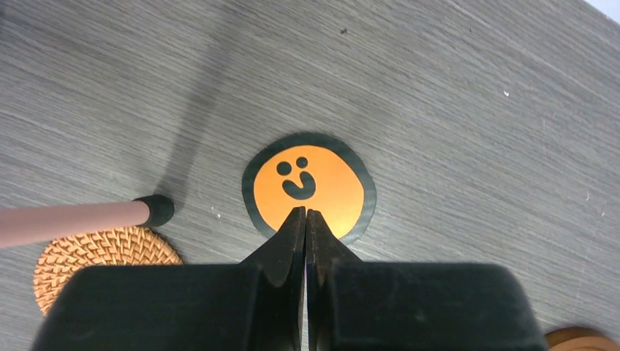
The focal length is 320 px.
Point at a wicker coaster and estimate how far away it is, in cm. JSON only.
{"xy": [102, 256], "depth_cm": 20.4}
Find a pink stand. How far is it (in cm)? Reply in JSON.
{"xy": [150, 210], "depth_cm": 18.0}
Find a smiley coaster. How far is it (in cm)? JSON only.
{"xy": [308, 191], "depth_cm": 21.2}
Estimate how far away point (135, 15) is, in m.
0.18
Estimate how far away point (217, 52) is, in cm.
18.8
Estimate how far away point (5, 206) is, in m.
0.20
